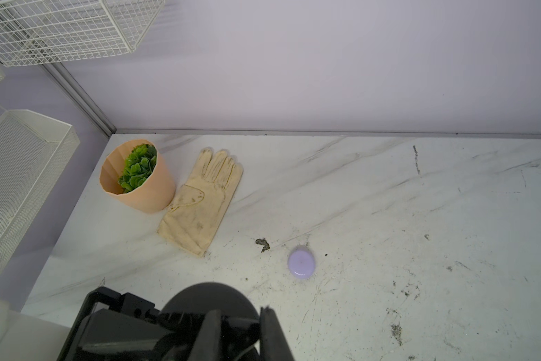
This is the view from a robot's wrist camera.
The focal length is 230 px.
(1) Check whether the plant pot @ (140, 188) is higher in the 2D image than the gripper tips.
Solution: yes
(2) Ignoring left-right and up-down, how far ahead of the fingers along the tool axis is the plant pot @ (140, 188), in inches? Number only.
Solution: 13.9
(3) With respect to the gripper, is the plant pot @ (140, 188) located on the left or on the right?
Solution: left
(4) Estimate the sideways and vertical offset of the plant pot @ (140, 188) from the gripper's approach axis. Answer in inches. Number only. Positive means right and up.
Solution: [-7.4, -4.8]
